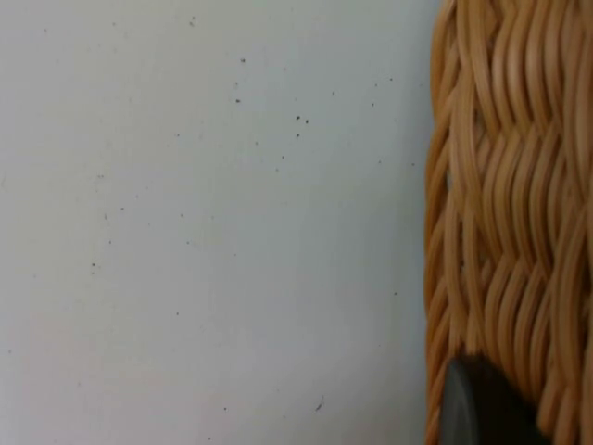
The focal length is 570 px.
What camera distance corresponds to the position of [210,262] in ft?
0.578

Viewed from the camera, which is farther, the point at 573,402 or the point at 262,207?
the point at 262,207

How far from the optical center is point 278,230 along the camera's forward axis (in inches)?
7.37

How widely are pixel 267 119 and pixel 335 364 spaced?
0.298 ft

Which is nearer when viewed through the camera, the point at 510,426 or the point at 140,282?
the point at 510,426

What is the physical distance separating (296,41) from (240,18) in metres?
0.020

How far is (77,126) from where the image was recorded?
0.152 metres

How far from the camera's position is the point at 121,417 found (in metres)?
0.166

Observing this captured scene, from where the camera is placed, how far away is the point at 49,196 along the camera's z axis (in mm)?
149

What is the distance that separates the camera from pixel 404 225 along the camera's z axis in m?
0.217

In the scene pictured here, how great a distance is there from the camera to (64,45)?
14.8cm

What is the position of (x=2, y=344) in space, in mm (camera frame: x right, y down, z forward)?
(-76, 29, 147)

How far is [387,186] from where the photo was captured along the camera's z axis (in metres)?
0.211

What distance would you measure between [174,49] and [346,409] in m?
0.138

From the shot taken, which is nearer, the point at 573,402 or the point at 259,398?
the point at 573,402

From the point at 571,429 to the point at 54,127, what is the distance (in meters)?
0.138

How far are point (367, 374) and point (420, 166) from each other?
3.21 inches

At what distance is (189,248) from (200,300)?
0.66 inches

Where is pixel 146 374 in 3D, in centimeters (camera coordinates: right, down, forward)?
(-4.5, 4.2, 16.9)

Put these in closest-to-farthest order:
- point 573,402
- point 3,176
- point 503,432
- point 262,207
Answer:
point 503,432 → point 573,402 → point 3,176 → point 262,207

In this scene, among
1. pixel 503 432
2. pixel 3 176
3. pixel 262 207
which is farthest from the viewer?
pixel 262 207

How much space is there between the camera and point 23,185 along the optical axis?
146 millimetres

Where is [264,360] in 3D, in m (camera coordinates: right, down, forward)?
(-0.012, 0.043, 0.190)
